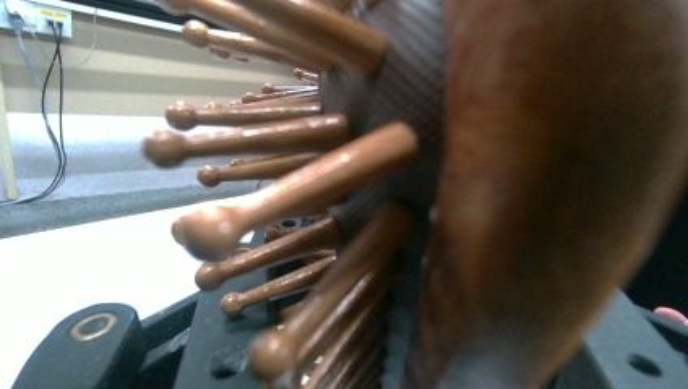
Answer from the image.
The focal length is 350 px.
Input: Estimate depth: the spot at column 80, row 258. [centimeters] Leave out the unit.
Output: 33.9
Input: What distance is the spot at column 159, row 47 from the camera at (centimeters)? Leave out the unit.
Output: 130.8
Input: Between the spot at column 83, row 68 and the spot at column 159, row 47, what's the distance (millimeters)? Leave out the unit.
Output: 262
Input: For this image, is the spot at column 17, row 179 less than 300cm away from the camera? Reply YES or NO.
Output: YES
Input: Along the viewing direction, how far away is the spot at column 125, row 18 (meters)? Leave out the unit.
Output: 1.196
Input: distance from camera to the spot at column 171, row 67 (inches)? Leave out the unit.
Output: 53.9
